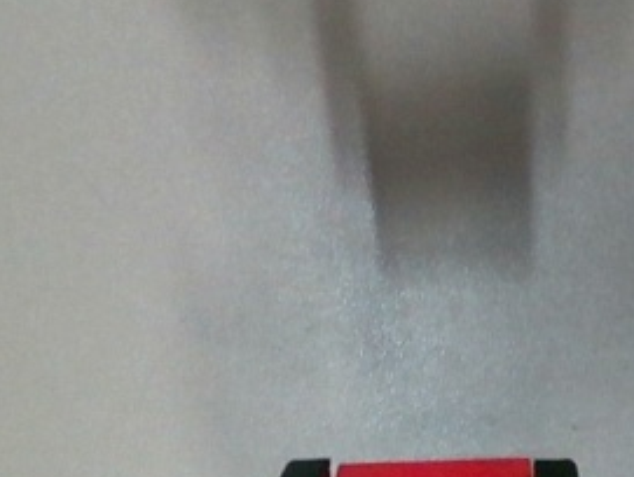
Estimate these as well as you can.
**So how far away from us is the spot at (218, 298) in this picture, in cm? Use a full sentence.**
Along the camera's viewing axis, the spot at (218, 298) is 22.5 cm out.

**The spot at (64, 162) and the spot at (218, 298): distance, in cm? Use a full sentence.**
The straight-line distance between the spot at (64, 162) and the spot at (218, 298) is 4.7 cm.

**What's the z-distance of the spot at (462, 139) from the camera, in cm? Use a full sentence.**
Relative to the camera, the spot at (462, 139) sits at a depth of 19.7 cm.

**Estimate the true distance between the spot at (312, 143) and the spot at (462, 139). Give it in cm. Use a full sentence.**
Measured point to point, the spot at (312, 143) and the spot at (462, 139) are 3.3 cm apart.

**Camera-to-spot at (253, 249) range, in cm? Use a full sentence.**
The camera depth at the spot at (253, 249) is 21.7 cm.

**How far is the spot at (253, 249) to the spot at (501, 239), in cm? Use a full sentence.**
Measured point to point, the spot at (253, 249) and the spot at (501, 239) are 5.8 cm apart.

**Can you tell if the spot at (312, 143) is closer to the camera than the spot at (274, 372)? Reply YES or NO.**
YES

